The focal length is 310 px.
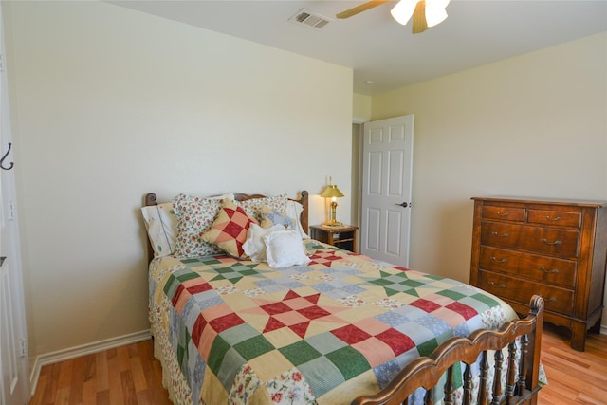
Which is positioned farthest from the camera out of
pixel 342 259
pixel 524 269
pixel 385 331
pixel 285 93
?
pixel 285 93

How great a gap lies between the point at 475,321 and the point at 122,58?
9.05 feet

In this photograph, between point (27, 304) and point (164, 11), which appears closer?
point (27, 304)

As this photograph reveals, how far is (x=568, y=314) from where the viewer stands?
2359 millimetres

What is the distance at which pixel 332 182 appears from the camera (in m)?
3.48

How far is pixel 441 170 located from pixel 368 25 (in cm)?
197

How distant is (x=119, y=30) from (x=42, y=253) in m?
1.65

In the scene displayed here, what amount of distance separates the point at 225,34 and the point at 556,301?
3436mm

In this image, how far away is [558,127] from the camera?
279cm

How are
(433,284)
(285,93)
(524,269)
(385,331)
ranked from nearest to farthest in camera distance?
(385,331)
(433,284)
(524,269)
(285,93)

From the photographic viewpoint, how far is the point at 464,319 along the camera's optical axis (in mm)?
1321

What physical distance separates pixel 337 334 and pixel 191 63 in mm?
2377

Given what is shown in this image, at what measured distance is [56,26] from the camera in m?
2.07

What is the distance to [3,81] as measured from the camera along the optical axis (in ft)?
5.20

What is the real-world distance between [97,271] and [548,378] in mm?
3146

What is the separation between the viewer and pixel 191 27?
99.3 inches

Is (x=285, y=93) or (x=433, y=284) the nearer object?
(x=433, y=284)

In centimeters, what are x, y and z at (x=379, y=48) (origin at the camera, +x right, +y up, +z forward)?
(71, 143, 290)

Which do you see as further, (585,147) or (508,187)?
(508,187)

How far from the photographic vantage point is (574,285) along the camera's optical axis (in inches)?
91.8

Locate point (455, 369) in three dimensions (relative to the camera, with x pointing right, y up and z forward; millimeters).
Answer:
(571, -626, 1174)

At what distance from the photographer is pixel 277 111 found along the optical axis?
303 centimetres

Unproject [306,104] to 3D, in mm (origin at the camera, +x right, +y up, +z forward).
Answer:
(34, 1006, 3221)
